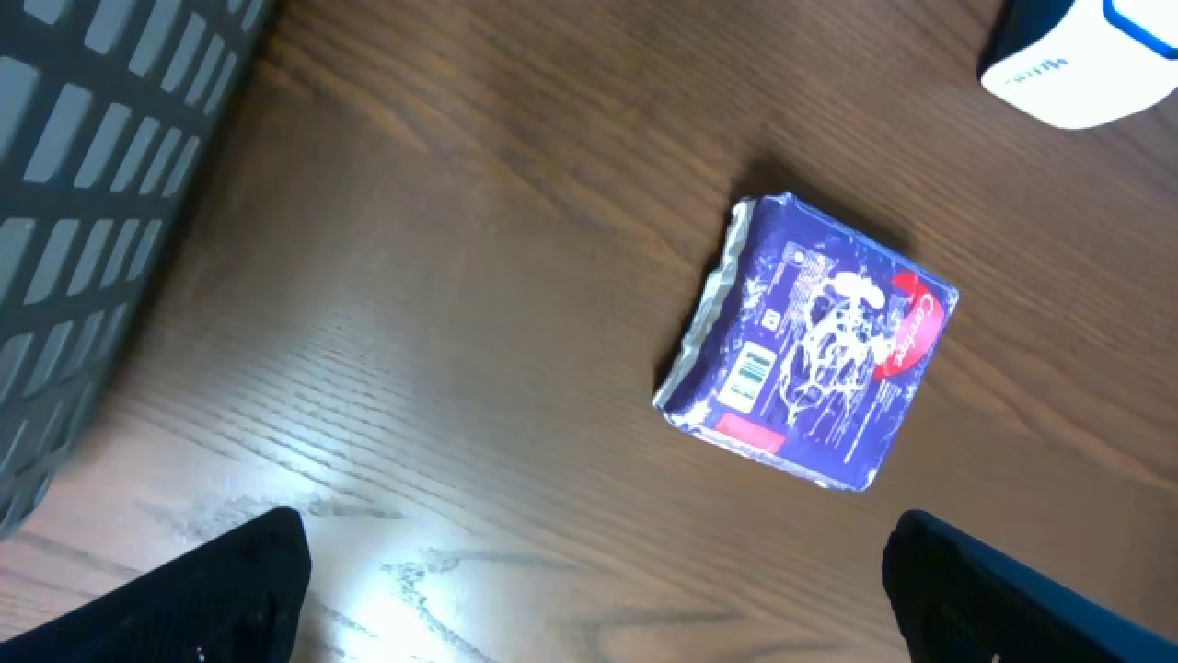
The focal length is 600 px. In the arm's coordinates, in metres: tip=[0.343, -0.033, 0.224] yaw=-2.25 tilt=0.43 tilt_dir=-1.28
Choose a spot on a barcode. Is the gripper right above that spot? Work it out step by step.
Barcode: at (746, 380)
Spot straight below the gripper: (480, 351)
Gap right in the image: about 0.126 m
Gap up in the image: about -0.009 m
Image right, in the arm's axes = (cos(yaw), sin(yaw)) = (cos(-2.25), sin(-2.25)) = (-0.628, -0.778)
Image up, in the arm's axes = (-sin(yaw), cos(yaw)) = (0.778, -0.628)
Move = gap right * image right + gap up * image up = 0.126 * (-0.628, -0.778) + (-0.009) * (0.778, -0.628) = (-0.086, -0.092) m
Goal = tip + move = (0.343, -0.033) + (-0.086, -0.092) = (0.257, -0.125) m
Length of the move = sqrt((-0.086)^2 + (-0.092)^2) = 0.126 m
Lined up (within 0.02 m)? 0.126 >= 0.02, so no
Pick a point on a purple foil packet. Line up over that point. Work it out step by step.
Purple foil packet: at (819, 321)
Spot straight below the gripper: (480, 351)
Gap right in the image: about 0.164 m
Gap up in the image: about 0.019 m
Image right, in the arm's axes = (cos(yaw), sin(yaw)) = (cos(-2.25), sin(-2.25)) = (-0.628, -0.778)
Image up, in the arm's axes = (-sin(yaw), cos(yaw)) = (0.778, -0.628)
Move = gap right * image right + gap up * image up = 0.164 * (-0.628, -0.778) + 0.019 * (0.778, -0.628) = (-0.088, -0.140) m
Goal = tip + move = (0.343, -0.033) + (-0.088, -0.140) = (0.255, -0.173) m
Length of the move = sqrt((-0.088)^2 + (-0.140)^2) = 0.165 m
Lined up before the move (within 0.02 m)? 0.165 >= 0.02, so no
